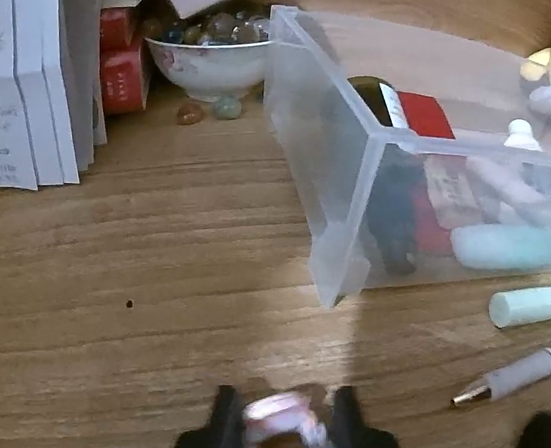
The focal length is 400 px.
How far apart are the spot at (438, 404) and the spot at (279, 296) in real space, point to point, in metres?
approximately 0.075 m
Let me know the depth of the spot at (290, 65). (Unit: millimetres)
approximately 186 mm
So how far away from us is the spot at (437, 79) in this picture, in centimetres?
approximately 26.2 cm
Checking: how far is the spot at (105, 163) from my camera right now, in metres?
approximately 0.220 m
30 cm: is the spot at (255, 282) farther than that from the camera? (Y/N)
N
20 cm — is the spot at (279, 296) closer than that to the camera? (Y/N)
Y
